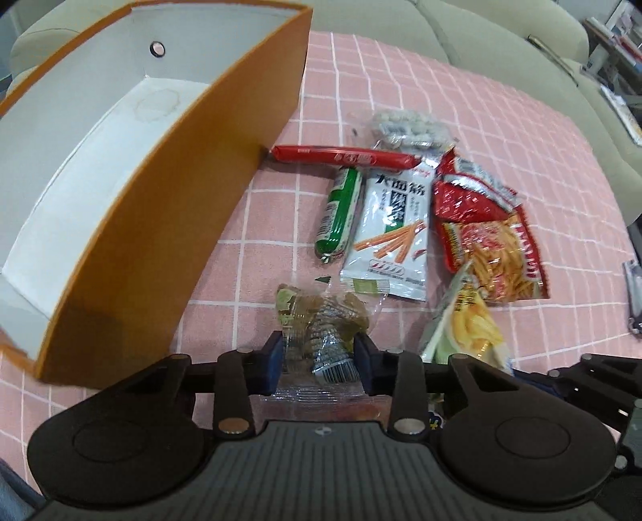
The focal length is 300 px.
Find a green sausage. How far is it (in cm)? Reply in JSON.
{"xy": [337, 213], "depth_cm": 20.5}
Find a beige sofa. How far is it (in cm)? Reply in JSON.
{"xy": [502, 44], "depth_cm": 53.7}
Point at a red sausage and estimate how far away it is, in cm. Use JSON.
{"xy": [345, 156], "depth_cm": 21.8}
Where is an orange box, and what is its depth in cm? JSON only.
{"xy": [161, 225], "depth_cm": 12.0}
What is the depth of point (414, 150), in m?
0.248
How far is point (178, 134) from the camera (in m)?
0.105
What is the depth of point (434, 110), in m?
0.313
